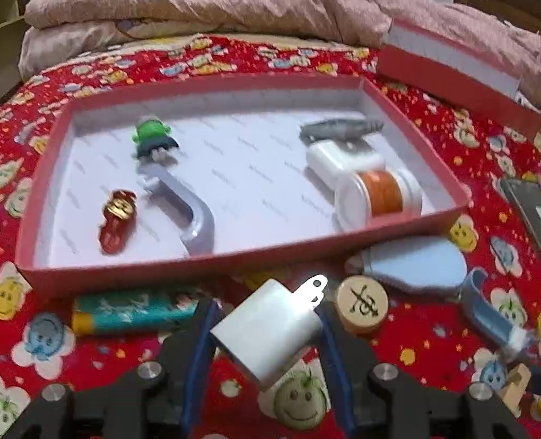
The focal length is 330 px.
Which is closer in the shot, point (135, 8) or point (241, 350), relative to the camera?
point (241, 350)

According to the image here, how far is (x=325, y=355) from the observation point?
0.10 m

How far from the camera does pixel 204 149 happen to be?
0.24 meters

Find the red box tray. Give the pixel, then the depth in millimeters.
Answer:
(181,271), 147 millimeters

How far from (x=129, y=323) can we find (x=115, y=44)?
26.71 inches

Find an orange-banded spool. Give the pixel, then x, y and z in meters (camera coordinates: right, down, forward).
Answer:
[377, 196], at (0.059, -0.012, 0.172)

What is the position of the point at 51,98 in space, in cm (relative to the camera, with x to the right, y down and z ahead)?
(-28.2, -15.8, 32.9)

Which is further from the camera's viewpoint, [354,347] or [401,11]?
[401,11]

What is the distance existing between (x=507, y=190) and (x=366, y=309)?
233 mm

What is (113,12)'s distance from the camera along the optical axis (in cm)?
54.5

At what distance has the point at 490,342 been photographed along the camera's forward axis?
0.16 metres

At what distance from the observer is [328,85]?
0.943 feet

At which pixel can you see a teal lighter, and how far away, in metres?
(134, 311), 0.143 metres

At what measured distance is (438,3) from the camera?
653mm

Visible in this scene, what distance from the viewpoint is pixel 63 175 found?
20.4cm

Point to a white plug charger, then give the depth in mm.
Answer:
(272, 333), 99 mm

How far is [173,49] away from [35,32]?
45.7cm

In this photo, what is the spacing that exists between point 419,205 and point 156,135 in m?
0.18

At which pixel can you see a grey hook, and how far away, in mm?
[186, 208], 184 mm

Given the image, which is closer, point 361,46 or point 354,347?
point 354,347

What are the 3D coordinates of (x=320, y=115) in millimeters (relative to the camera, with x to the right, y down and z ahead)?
(46, -95, 286)

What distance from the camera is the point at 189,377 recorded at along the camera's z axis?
0.249 ft
